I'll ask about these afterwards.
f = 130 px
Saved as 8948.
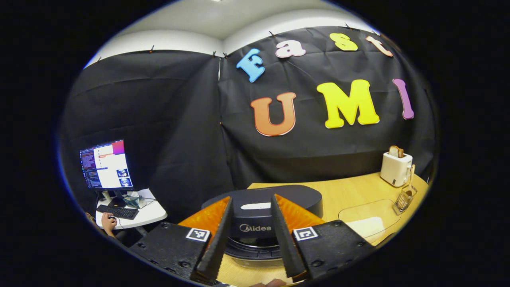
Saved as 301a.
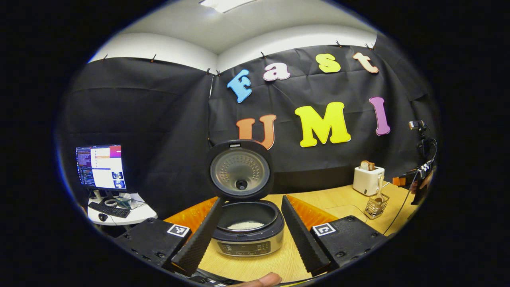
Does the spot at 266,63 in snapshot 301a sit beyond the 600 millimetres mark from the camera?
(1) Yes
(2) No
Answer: 1
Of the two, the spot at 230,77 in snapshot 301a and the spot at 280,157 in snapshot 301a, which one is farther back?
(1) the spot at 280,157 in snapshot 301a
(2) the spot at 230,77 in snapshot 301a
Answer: 2
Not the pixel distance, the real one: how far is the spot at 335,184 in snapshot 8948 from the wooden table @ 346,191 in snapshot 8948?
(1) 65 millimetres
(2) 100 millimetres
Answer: 2
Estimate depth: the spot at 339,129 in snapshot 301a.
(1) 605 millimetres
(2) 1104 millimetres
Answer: 1
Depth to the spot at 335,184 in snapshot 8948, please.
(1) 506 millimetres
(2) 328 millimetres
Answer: 1
